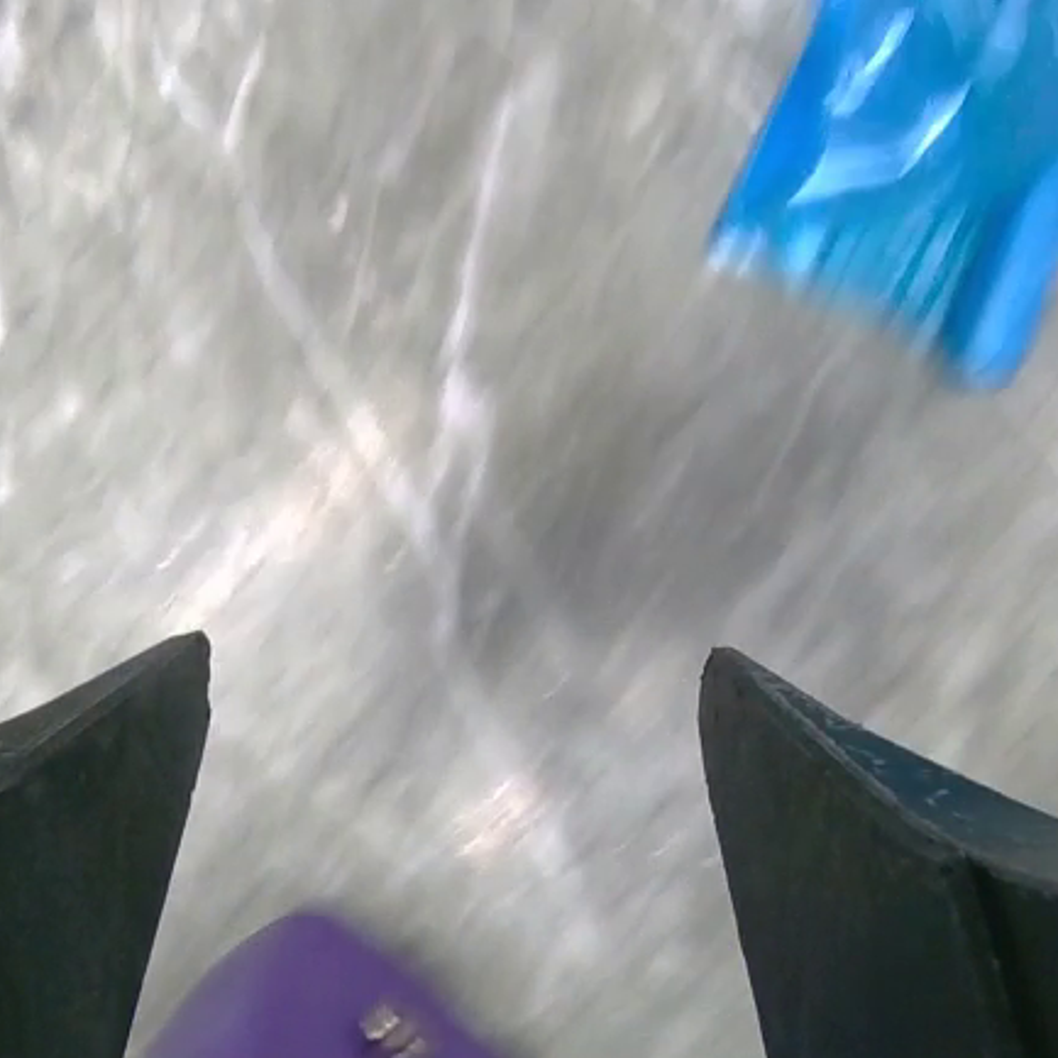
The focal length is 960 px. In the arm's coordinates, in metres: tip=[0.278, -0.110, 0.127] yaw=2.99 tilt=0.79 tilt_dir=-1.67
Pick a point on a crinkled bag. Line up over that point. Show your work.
Crinkled bag: pixel (951, 106)
Spot straight below the gripper: (496, 573)
Offset right in the image ≈ 0.118 m
Offset up in the image ≈ 0.125 m
Image right, in the arm's axes = (cos(yaw), sin(yaw)) = (cos(2.99), sin(2.99)) = (-0.989, 0.151)
Image up, in the arm's axes = (-sin(yaw), cos(yaw)) = (-0.151, -0.989)
Move = offset right × image right + offset up × image up = 0.118 × (-0.989, 0.151) + 0.125 × (-0.151, -0.989) = (-0.136, -0.106) m
Goal = tip + move = (0.278, -0.110) + (-0.136, -0.106) = (0.142, -0.216) m
Length of the move = √((-0.136)² + (-0.106)²) = 0.172 m
Lined up to begin with (within 0.02 m)? 0.172 ≥ 0.02, so no
